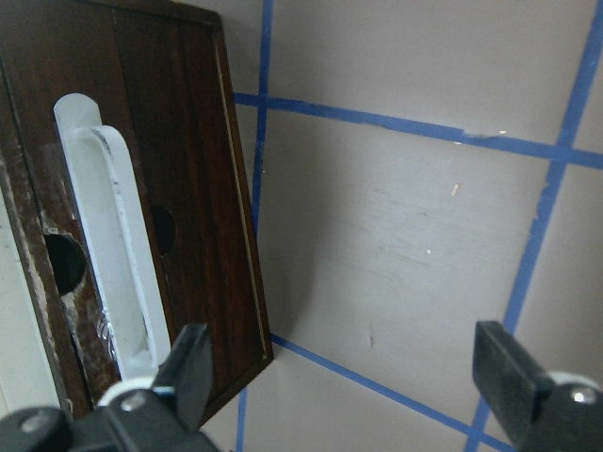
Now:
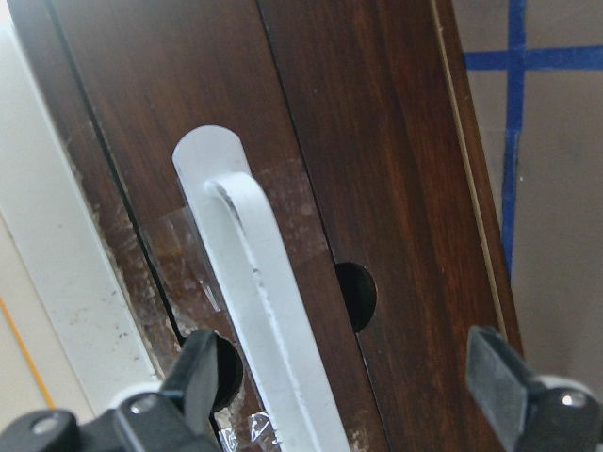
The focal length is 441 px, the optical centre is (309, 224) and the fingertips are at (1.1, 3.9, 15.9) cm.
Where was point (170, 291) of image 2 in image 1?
[41, 198]
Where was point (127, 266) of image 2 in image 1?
[13, 175]
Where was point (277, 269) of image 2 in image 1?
[130, 185]
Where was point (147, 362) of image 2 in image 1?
[14, 250]
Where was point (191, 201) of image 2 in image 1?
[63, 140]
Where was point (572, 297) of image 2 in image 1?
[290, 246]
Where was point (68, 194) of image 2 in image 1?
out of view
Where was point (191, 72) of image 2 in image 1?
[69, 59]
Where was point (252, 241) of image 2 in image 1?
[116, 164]
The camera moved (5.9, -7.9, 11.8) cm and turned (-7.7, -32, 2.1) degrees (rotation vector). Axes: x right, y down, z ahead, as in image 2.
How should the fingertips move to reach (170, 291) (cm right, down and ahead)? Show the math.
In image 1: (41, 198)
Lens distortion: small
Corrected for the turn = (41, 198) rotated by (7.7, 32, -2.1) degrees = (311, 149)
Shift in y = 149 − 291 = -142 px
Pixels from centre = 149 − 224 = -75 px
Depth = (focal length × move down − pixels from centre × move ahead) ÷ shift = (441 × (-7.9) − (-75) × 11.8) ÷ (-142) = (-3483.9 − (-885)) ÷ (-142) = -2598.9 ÷ (-142) = 18.3 cm
Right of the camera = (x − centre x) × depth ÷ focal length = (170 − 309) × 18.3 ÷ 441 = -5.8 cm
Down from the camera = (y − centre y) × depth ÷ focal length = (291 − 224) × 18.3 ÷ 441 = 2.8 cm
Offset = (right, down, depth) − fingertips = (-5.8, 2.8, 18.3) − (1.1, 3.9, 15.9) = (-6.9, -1.1, 2.4) cm
Would closing now pinch that exact spot? no
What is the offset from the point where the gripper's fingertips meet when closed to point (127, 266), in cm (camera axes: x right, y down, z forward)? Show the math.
In image 1: (13, 175)
Lens distortion: small
Corrected for the turn = (13, 175) rotated by (7.7, 32, -2.1) degrees = (290, 131)
Shift in x = 290 − 127 = 163 px
Pixels from centre = 290 − 309 = -19 px
Depth = (focal length × move right − pixels from centre × move ahead) ÷ shift = (441 × 5.9 − (-19) × 11.8) ÷ 163 = (2601.9 − (-224.2)) ÷ 163 = 2826.1 ÷ 163 = 17.3 cm
Right of the camera = (x − centre x) × depth ÷ focal length = (127 − 309) × 17.3 ÷ 441 = -7.1 cm
Down from the camera = (y − centre y) × depth ÷ focal length = (266 − 224) × 17.3 ÷ 441 = 1.6 cm
Offset = (right, down, depth) − fingertips = (-7.1, 1.6, 17.3) − (1.1, 3.9, 15.9) = (-8.2, -2.3, 1.4) cm
Would closing now pinch that exact spot? no
